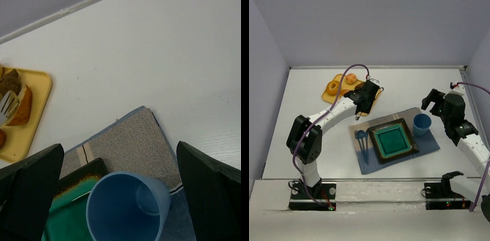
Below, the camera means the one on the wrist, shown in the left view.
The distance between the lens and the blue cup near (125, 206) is 287mm.
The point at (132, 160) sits 341mm from the camera.
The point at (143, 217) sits 303mm from the camera.
